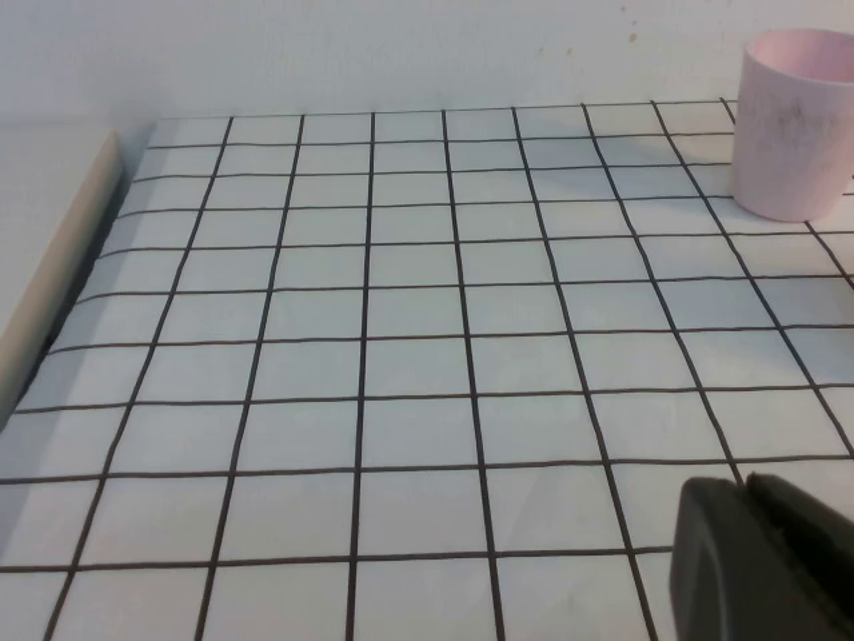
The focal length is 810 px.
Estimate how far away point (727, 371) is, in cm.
34.5
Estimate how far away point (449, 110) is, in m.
0.54
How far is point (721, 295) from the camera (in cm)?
38.5
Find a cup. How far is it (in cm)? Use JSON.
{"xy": [799, 123], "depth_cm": 39.8}
